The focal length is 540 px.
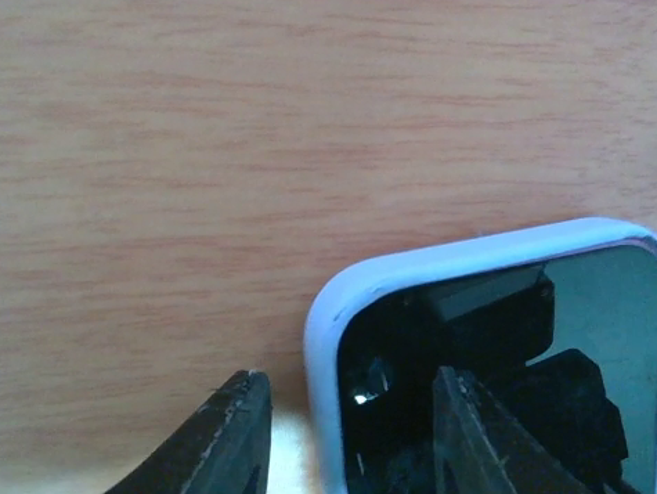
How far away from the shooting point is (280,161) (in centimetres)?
9.3

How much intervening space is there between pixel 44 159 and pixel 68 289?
0.021m

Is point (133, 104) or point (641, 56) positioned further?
point (641, 56)

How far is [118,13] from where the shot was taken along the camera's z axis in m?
0.081

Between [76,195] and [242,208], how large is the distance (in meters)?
0.026

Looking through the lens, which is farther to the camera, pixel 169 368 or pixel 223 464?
pixel 169 368

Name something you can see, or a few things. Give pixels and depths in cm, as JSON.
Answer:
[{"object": "pale-blue phone case", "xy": [321, 339], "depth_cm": 9.0}]

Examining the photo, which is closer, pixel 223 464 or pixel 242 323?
pixel 223 464

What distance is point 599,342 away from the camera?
0.105m

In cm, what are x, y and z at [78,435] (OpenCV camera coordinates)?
(-4.3, 3.2, 9.6)

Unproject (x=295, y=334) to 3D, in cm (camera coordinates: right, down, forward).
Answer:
(-0.6, 1.6, 10.1)

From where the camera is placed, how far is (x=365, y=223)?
0.326ft

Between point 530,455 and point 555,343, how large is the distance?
42 millimetres

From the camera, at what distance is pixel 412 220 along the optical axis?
4.00 inches

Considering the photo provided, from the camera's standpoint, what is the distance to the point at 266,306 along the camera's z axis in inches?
3.88

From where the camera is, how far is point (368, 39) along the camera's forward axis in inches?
3.59

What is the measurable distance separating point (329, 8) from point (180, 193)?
40mm

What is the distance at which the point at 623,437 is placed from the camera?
0.113 meters
